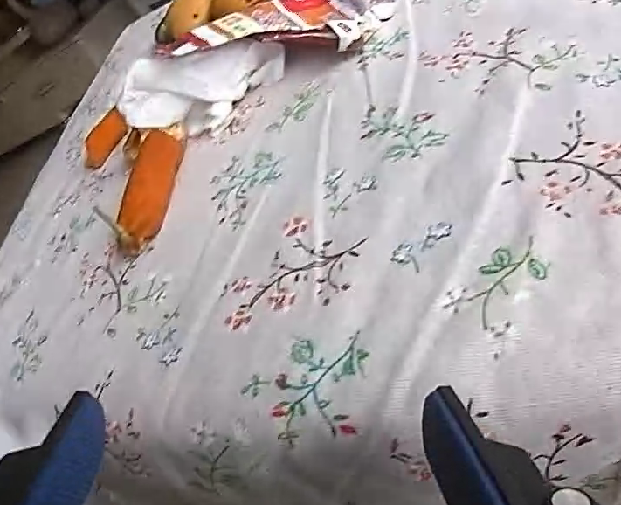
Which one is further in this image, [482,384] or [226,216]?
[226,216]

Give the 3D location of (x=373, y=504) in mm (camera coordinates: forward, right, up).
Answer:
(163, 22, -82)

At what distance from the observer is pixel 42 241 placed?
324 mm

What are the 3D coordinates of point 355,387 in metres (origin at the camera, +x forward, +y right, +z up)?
(0.156, 0.014, -0.040)

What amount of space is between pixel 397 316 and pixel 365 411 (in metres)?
0.03

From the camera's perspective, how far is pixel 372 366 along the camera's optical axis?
0.16 metres

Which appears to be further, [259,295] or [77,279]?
[77,279]

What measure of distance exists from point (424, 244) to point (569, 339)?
0.06 m

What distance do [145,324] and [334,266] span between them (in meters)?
0.09

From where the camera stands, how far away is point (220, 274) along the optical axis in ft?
0.72

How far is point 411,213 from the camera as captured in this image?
0.627 ft

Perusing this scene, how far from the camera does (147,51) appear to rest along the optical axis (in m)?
0.47

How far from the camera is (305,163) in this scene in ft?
0.80

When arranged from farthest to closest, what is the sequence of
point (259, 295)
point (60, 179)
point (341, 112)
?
1. point (60, 179)
2. point (341, 112)
3. point (259, 295)

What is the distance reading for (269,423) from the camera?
0.532ft

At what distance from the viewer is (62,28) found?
1479 mm

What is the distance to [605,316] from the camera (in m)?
0.13

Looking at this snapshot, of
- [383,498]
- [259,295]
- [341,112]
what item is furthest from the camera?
[341,112]

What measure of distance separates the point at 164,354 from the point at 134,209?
0.09 meters

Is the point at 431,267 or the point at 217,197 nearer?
the point at 431,267

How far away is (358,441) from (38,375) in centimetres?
16.6

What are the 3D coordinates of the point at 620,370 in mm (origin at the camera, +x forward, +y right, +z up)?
(119, 80, -29)

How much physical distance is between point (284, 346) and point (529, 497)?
0.368 feet
